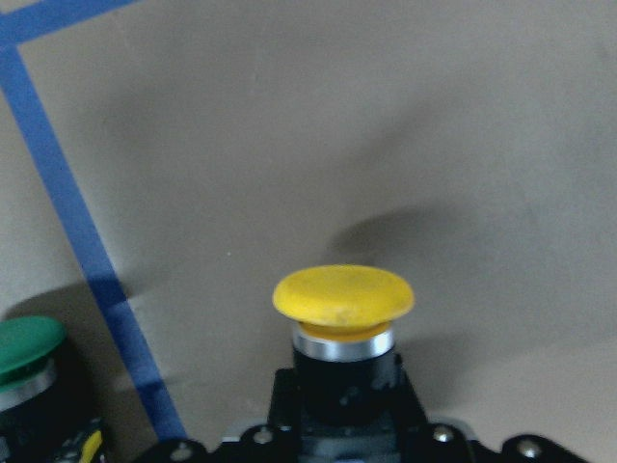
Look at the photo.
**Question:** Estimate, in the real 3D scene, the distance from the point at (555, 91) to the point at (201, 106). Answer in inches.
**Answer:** 5.0 inches.

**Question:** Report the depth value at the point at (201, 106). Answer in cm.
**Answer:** 15.2 centimeters.

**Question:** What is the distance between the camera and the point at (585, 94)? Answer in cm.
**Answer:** 16.1 centimeters.

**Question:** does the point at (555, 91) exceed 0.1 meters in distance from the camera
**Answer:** Yes.

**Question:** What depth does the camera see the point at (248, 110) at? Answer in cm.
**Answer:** 15.4 centimeters.

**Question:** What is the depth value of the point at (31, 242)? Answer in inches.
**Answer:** 6.0 inches.

